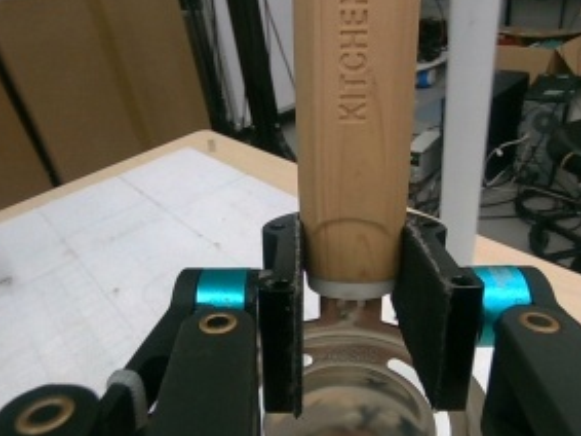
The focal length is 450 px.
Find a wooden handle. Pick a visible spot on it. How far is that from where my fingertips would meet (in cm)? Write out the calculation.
Where the fingertips would meet: at (338, 268), depth ≈ 11.2 cm
Wooden handle: at (356, 23), depth ≈ 8.6 cm
Forward = object depth − fingertip depth = 8.6 − 11.2 = -2.6 cm
Right of the fingertips ≈ 0.1 cm
Down from the fingertips ≈ -4.9 cm
Distance = √(forward² + right² + down²) = √((-2.6)² + 0.1² + (-4.9)²) = 5.5 cm
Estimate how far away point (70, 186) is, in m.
0.76
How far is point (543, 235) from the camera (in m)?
1.43
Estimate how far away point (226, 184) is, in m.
0.67
